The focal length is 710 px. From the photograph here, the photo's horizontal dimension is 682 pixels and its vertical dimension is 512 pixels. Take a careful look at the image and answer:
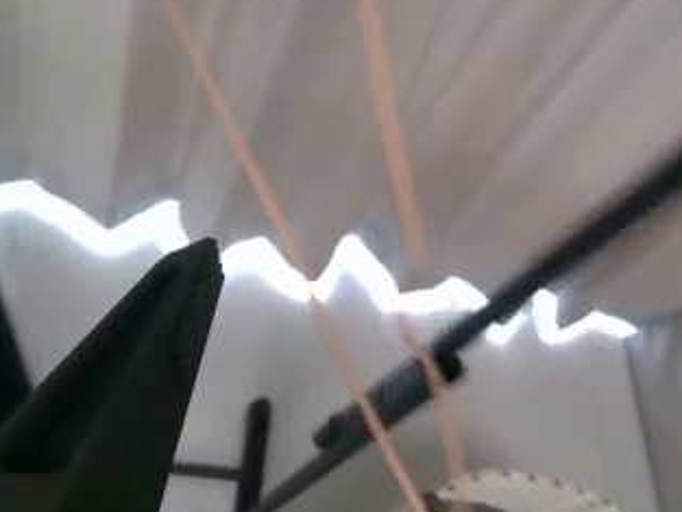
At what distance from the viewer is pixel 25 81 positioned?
0.970 m

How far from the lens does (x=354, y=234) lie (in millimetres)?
1173

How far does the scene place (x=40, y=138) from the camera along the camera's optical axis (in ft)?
3.488

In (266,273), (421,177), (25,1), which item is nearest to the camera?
(25,1)

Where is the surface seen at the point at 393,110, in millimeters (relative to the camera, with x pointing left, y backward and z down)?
(-69, -918, -190)

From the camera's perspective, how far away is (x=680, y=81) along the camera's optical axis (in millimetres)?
850

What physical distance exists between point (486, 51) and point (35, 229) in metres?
0.773

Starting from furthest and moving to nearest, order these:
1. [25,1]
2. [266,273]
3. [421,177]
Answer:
[266,273] > [421,177] > [25,1]

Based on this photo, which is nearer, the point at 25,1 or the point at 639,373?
the point at 25,1

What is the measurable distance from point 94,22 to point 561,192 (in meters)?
0.682

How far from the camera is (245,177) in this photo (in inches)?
40.69

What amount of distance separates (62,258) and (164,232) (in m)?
0.162

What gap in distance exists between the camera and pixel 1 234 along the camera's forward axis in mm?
1161

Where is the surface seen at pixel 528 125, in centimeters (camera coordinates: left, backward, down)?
(-25.5, -93.8, -17.8)

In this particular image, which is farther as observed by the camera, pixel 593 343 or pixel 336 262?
pixel 593 343

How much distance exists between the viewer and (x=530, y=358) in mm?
1409

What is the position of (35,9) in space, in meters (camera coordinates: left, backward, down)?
(0.350, -0.863, -0.285)

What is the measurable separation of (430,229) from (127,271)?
504mm

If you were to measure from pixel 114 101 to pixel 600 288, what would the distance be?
0.928 meters

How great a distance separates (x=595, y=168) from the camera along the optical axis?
100.9 cm

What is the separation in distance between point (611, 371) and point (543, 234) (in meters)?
0.489

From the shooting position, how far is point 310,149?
99.9 centimetres

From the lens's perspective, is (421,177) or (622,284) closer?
(421,177)
